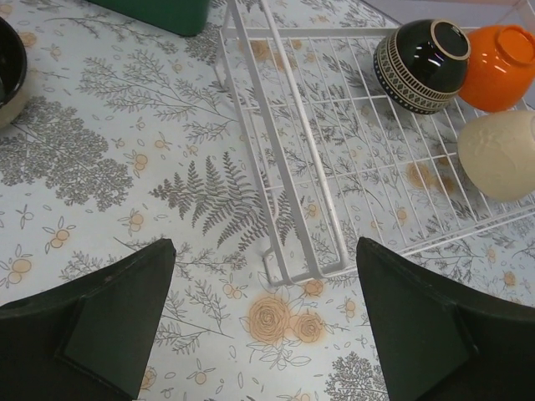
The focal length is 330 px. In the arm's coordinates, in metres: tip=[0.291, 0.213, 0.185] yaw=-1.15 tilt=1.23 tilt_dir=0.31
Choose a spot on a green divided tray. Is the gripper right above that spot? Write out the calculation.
Green divided tray: pixel (182, 17)
Where the gripper would land: (215, 284)
Offset right in the image: about -0.054 m
Offset up in the image: about 0.268 m
Image right, in the arm's axes = (cos(yaw), sin(yaw)) = (cos(-1.15), sin(-1.15)) = (0.408, -0.913)
Image up, in the arm's axes = (-sin(yaw), cos(yaw)) = (0.913, 0.408)
Move = offset right * image right + offset up * image up = -0.054 * (0.408, -0.913) + 0.268 * (0.913, 0.408) = (0.223, 0.159) m
Goal = tip + move = (0.291, 0.213) + (0.223, 0.159) = (0.514, 0.372) m
Length of the move = sqrt(0.223^2 + 0.159^2) = 0.274 m
Lined up (within 0.02 m)? 0.274 >= 0.02, so no
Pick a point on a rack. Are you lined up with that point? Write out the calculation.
Rack: pixel (349, 166)
Where the gripper would land: (215, 284)
Offset right in the image: about 0.151 m
Offset up in the image: about 0.139 m
Image right, in the arm's axes = (cos(yaw), sin(yaw)) = (cos(-1.15), sin(-1.15)) = (0.408, -0.913)
Image up, in the arm's axes = (-sin(yaw), cos(yaw)) = (0.913, 0.408)
Move = offset right * image right + offset up * image up = 0.151 * (0.408, -0.913) + 0.139 * (0.913, 0.408) = (0.189, -0.081) m
Goal = tip + move = (0.291, 0.213) + (0.189, -0.081) = (0.480, 0.132) m
Length of the move = sqrt(0.189^2 + (-0.081)^2) = 0.206 m
Lined up (within 0.02 m)? 0.206 >= 0.02, so no
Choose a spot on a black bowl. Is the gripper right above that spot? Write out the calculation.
Black bowl: pixel (420, 63)
Where the gripper would land: (215, 284)
Offset right in the image: about 0.193 m
Offset up in the image: about 0.225 m
Image right, in the arm's axes = (cos(yaw), sin(yaw)) = (cos(-1.15), sin(-1.15)) = (0.408, -0.913)
Image up, in the arm's axes = (-sin(yaw), cos(yaw)) = (0.913, 0.408)
Move = offset right * image right + offset up * image up = 0.193 * (0.408, -0.913) + 0.225 * (0.913, 0.408) = (0.284, -0.084) m
Goal = tip + move = (0.291, 0.213) + (0.284, -0.084) = (0.575, 0.129) m
Length of the move = sqrt(0.284^2 + (-0.084)^2) = 0.296 m
Lined up (within 0.02 m)? 0.296 >= 0.02, so no
